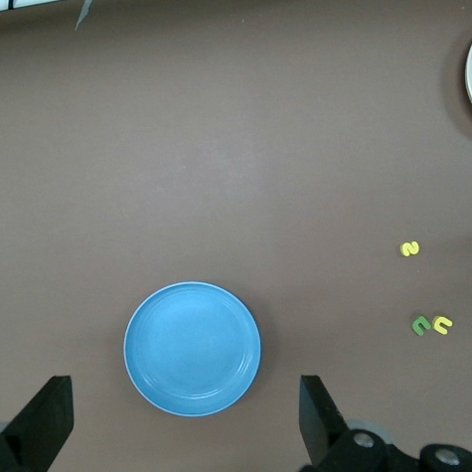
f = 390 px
- Report fingertip-to-blue plate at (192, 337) range. I need it in mm. Digits only.
= 418
